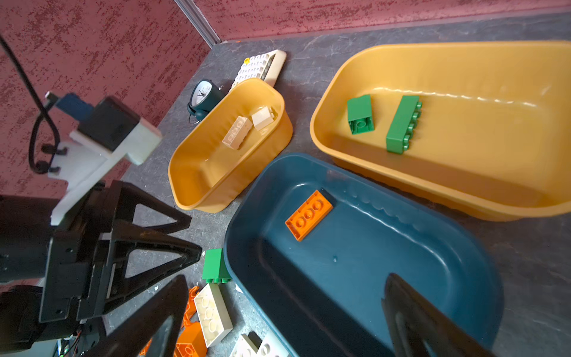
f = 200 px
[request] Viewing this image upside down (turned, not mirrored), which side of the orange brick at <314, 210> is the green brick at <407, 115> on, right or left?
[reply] Left.
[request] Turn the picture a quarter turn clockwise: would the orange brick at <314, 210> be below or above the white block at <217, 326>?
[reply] Below.
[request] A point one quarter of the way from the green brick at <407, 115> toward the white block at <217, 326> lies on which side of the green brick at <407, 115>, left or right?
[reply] Left.
